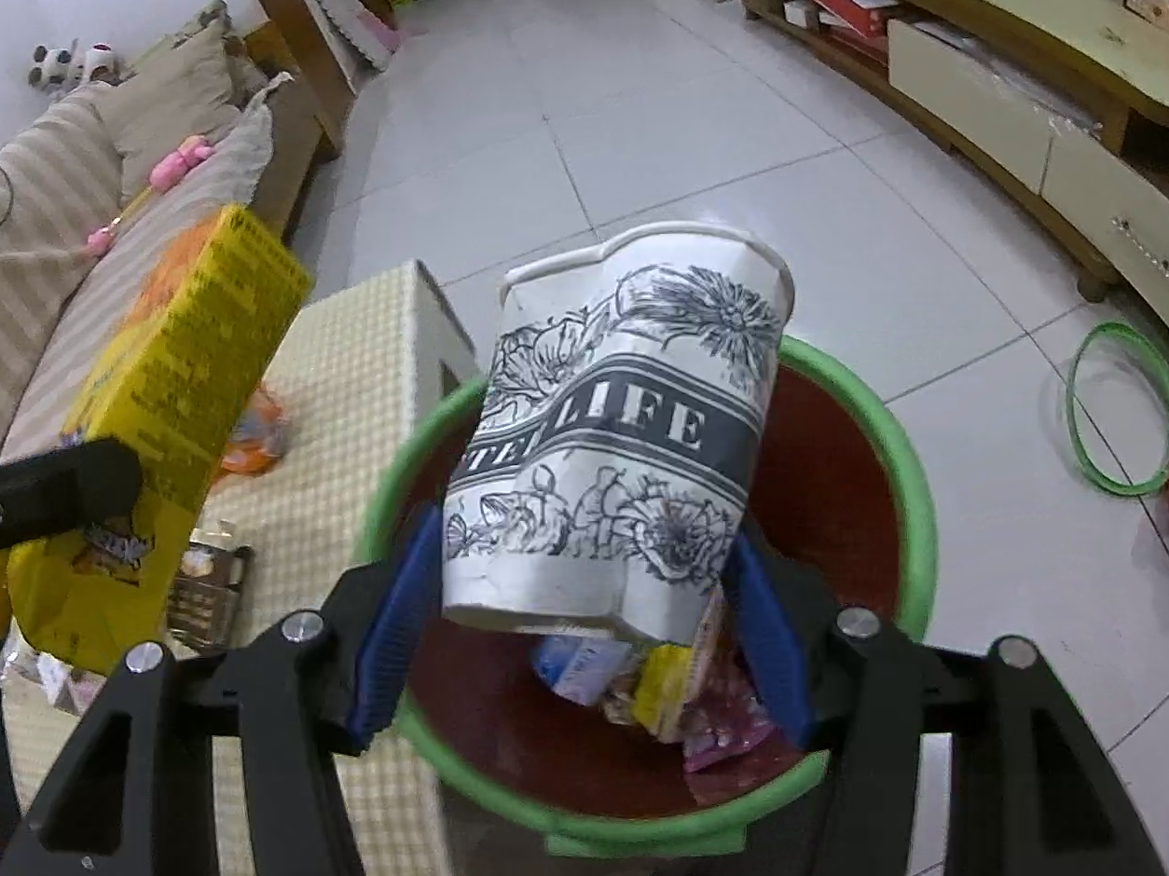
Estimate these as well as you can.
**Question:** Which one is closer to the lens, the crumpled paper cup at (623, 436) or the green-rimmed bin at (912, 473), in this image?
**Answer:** The crumpled paper cup

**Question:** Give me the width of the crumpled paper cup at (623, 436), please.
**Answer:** 5.7cm

